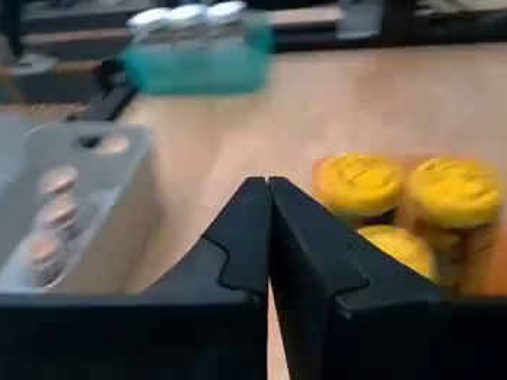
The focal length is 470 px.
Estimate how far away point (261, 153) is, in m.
0.510
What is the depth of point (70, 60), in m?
3.128
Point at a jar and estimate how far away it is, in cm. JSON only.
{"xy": [453, 185], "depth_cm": 26.4}
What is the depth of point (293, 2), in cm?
284.2
